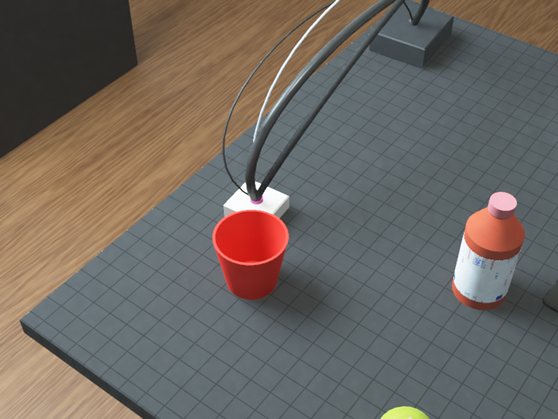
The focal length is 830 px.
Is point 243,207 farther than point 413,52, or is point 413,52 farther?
point 413,52

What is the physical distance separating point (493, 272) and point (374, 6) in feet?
1.325

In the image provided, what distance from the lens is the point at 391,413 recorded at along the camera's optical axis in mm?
862

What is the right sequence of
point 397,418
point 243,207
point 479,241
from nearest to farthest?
point 397,418 < point 479,241 < point 243,207

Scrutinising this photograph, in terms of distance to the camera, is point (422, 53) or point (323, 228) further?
point (422, 53)

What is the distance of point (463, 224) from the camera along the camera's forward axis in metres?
1.129

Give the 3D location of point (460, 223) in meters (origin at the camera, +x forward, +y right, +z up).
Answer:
(1.131, 0.248, -0.019)

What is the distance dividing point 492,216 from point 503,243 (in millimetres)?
33

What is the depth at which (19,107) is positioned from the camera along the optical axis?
2.466m

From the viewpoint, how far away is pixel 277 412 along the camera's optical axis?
3.030 feet

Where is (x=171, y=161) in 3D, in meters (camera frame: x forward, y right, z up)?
(2.492, -0.323, 0.144)

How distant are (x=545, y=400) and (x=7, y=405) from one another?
1360 mm

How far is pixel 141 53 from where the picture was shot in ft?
9.477

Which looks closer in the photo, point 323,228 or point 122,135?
point 323,228

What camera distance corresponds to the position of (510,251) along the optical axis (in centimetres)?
95.1

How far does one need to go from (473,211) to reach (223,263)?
0.375 m

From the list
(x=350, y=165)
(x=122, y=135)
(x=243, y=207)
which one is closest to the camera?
(x=243, y=207)

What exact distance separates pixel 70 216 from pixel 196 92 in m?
0.653

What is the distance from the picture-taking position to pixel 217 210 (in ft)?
3.761

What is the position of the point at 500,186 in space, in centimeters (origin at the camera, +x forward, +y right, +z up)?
(118.3, 31.7, 3.3)

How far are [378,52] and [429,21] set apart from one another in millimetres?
102

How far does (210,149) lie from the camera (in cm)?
253.1

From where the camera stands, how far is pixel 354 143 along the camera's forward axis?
1.247 metres
